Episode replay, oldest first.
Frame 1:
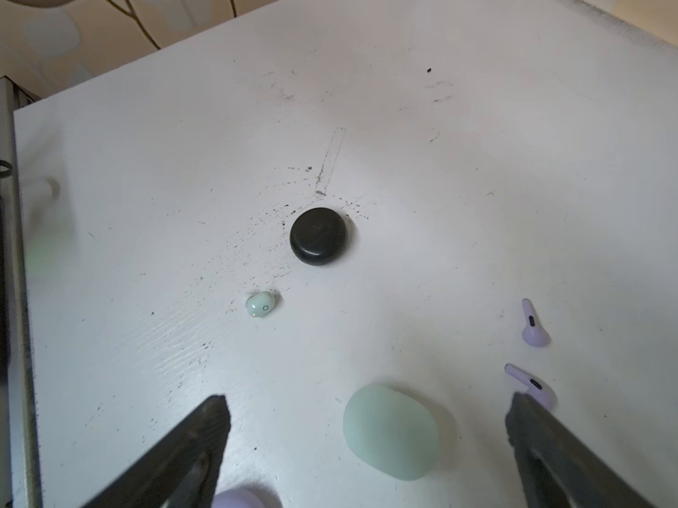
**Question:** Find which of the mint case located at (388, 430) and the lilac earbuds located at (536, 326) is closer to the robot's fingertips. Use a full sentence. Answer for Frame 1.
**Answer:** Of the mint case located at (388, 430) and the lilac earbuds located at (536, 326), the one the claw is nearest to is the mint case.

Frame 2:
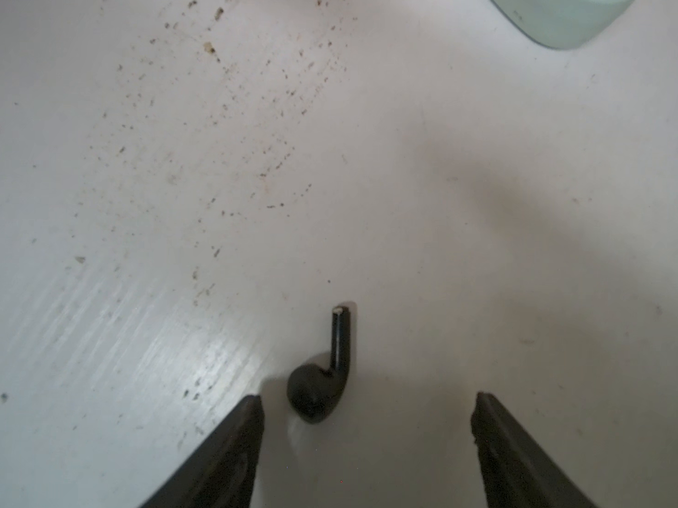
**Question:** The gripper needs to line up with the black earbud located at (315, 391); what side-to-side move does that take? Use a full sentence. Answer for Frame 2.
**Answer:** Taken left-right from the claw, the black earbud located at (315, 391) is located 1.5 centimetres to the left.

